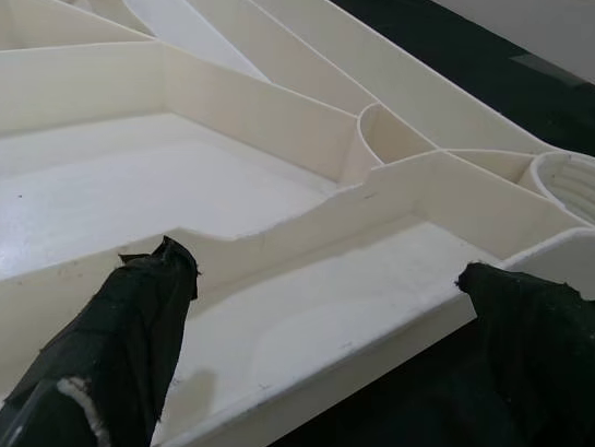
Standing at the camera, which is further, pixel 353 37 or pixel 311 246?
pixel 353 37

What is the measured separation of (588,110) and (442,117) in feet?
0.574

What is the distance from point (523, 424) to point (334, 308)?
0.077 metres

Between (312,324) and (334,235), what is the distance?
0.134ft

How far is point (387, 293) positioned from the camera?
160mm

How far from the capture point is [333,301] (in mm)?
154

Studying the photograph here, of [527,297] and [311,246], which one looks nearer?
[527,297]

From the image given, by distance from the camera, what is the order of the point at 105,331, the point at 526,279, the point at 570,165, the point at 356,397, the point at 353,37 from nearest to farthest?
the point at 105,331 < the point at 526,279 < the point at 356,397 < the point at 570,165 < the point at 353,37

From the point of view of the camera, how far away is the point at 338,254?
17.2 centimetres

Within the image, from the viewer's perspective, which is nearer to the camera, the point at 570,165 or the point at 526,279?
the point at 526,279

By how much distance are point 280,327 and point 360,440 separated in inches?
1.58

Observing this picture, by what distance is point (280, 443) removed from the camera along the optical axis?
0.124 meters

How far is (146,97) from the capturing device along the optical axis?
0.726ft

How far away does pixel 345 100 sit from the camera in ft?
0.775

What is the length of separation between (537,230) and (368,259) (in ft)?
0.213

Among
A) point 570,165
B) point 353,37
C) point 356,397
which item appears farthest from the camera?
point 353,37

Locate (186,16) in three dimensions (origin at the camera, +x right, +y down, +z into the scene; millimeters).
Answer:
(-78, -145, 313)

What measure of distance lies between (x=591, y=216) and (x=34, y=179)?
0.753 ft

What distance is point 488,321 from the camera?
0.094m

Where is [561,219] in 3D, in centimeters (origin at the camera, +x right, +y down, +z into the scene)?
(9.6, -0.2, 16.0)

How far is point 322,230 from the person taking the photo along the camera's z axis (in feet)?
0.550

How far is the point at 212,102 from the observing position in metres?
0.221

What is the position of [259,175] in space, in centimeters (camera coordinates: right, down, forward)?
(-1.7, -2.2, 20.4)
